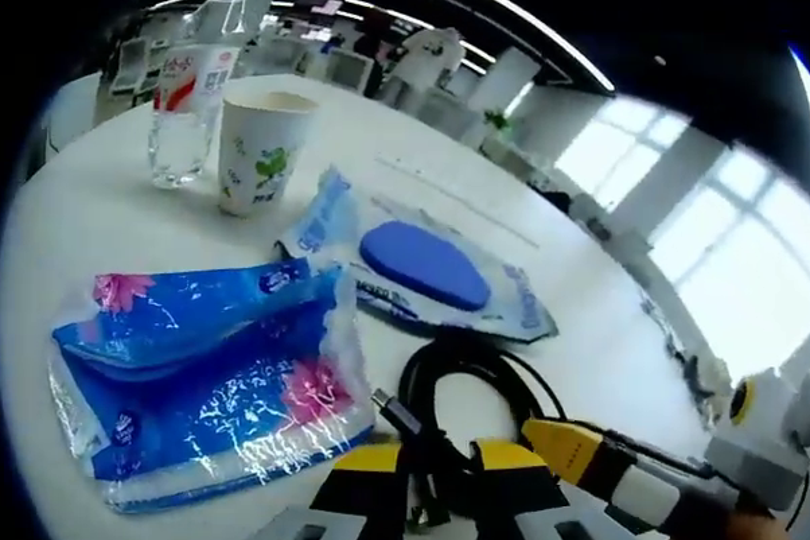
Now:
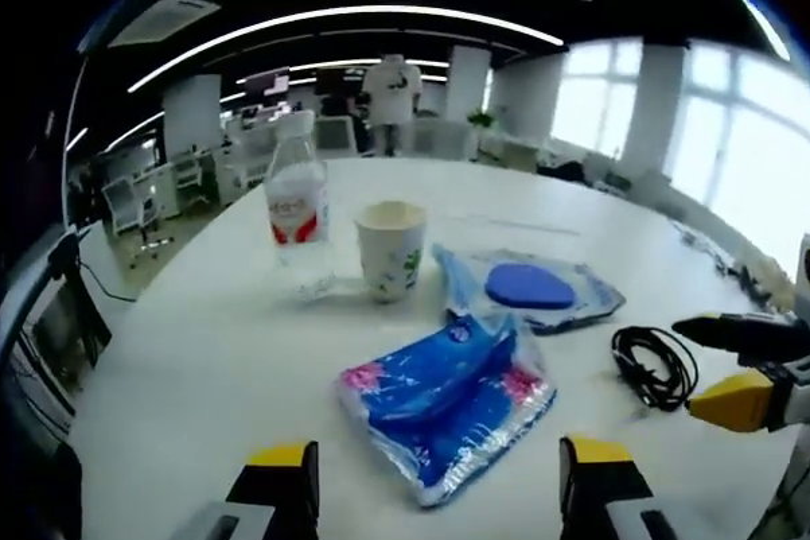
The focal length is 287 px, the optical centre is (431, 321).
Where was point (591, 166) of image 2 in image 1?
[579, 205]
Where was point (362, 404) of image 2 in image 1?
[82, 322]
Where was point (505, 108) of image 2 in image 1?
[524, 121]
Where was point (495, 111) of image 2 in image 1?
[515, 119]
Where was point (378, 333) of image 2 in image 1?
[191, 245]
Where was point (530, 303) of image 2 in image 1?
[411, 281]
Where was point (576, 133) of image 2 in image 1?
[580, 172]
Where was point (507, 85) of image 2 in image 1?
[538, 103]
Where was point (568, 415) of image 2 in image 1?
hidden
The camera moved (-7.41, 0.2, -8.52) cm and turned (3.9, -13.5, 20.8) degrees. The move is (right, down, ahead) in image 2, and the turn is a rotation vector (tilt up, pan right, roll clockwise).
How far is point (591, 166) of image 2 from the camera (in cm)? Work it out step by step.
Match in image 1: (579, 205)
Lens distortion: too large to triangulate
Depth by eye ≈ 223.5 cm
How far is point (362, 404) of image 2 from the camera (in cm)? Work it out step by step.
Match in image 1: (82, 322)
Lens distortion: too large to triangulate
Depth by eye ≈ 16.0 cm
